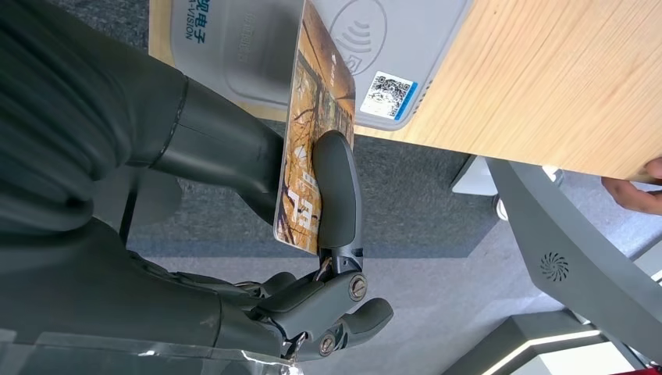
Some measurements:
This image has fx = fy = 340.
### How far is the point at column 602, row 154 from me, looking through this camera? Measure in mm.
~297 millimetres

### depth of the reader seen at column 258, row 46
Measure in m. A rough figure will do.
~0.15 metres

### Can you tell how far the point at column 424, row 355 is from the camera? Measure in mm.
~3015 millimetres

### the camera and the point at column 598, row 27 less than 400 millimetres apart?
yes

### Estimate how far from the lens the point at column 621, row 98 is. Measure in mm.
~257 millimetres

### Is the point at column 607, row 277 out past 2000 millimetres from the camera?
no

